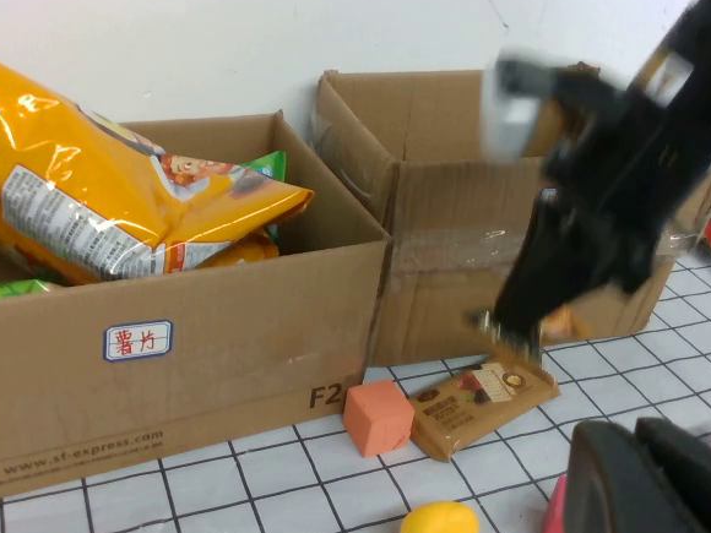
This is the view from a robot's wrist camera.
The image puts the spot at 634,473 at a depth of 9.2cm.
Seen from the camera, the spot at 133,364 lies at a depth of 42.8cm.
In camera coordinates, the spot at 144,153 has a depth of 42.5cm.
From the lens, the spot at 600,511 is about 9.5cm away.
Between the spot at 600,511 and the spot at 272,485, the distance is 41.8cm.
